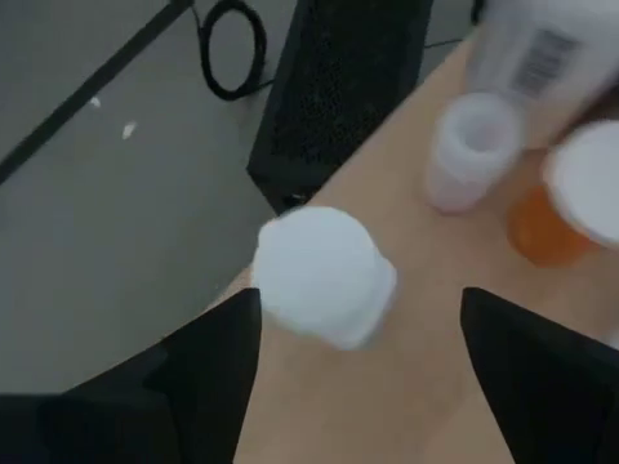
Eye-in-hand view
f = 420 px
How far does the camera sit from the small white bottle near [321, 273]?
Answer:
125 mm
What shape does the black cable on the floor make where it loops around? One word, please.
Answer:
Oval
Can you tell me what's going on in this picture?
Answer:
Two dark gripper fingers are positioned over a tan surface holding a white-topped object and several containers, with a grey floor, a black cable and a dark box-like object beyond.
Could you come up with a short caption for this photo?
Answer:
A gripper reaches toward a white-topped object at the edge of a table.
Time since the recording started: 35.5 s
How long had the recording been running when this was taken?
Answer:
35.5 seconds
